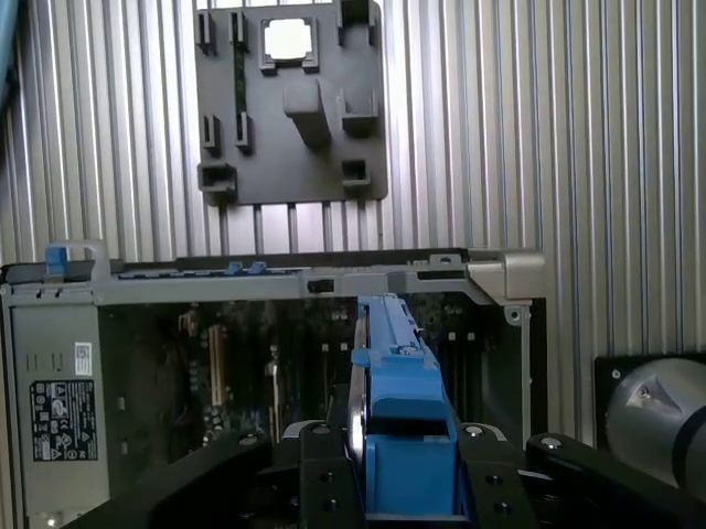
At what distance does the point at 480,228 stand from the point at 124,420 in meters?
0.40

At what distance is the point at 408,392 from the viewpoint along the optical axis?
102 millimetres

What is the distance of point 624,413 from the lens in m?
0.47

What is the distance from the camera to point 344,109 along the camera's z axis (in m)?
0.47

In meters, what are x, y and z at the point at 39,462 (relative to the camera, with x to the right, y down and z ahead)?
(-0.247, 0.153, 0.334)

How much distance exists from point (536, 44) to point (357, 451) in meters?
0.52

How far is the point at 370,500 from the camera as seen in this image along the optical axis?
0.09 meters

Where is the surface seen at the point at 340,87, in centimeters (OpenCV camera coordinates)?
(-1.6, -19.9, 47.7)

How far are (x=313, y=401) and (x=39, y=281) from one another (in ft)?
0.93

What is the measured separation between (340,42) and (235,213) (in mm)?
222

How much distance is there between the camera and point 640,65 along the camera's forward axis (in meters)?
0.49

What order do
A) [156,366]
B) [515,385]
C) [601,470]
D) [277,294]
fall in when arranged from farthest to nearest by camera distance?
[156,366], [515,385], [277,294], [601,470]

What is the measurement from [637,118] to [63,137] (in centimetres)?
65.4

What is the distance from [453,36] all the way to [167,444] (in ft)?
1.76

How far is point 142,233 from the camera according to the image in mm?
491

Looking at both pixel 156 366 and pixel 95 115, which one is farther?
pixel 95 115

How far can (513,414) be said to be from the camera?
14.07 inches

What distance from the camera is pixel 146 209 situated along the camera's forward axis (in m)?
0.49

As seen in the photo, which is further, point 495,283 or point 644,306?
point 644,306

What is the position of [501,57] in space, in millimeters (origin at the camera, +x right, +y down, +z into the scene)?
(165, -236, 484)

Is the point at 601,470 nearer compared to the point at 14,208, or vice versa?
the point at 601,470

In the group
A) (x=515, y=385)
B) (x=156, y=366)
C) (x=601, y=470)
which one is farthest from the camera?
(x=156, y=366)

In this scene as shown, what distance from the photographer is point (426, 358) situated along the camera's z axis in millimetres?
123
